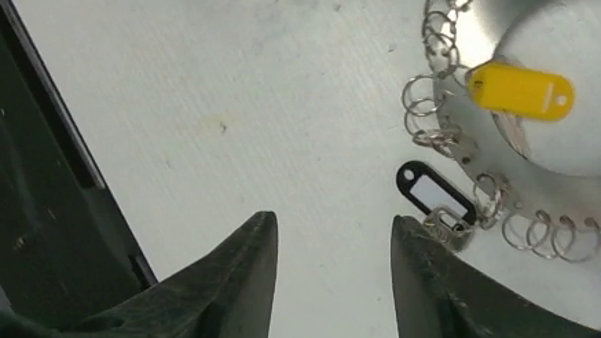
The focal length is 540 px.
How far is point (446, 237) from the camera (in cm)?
28.8
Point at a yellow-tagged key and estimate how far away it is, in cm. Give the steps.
Position in the image: (521, 92)
Opposite edges: (469, 81), (572, 102)
Size in the image = √((572 − 469)² + (102 − 81)²) = 105 px
Actual size ≈ 5.0 cm
Depth = focal length × actual size ÷ size in the image = 540 × 5.0 ÷ 105 = 25.7 cm
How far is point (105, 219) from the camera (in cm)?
38.4
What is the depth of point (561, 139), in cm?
26.1
